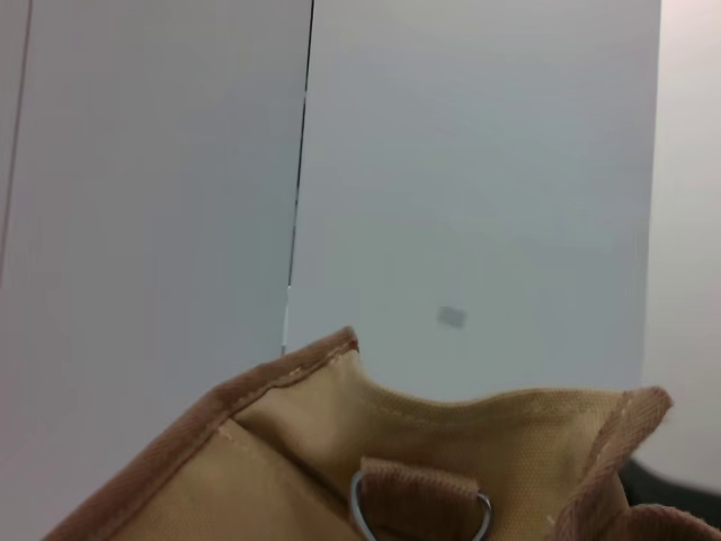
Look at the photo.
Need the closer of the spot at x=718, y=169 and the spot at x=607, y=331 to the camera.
spot at x=607, y=331

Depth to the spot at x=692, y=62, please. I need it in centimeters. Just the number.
125.5

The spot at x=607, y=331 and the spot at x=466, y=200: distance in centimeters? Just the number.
21.4

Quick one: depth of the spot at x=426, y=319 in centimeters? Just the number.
80.6

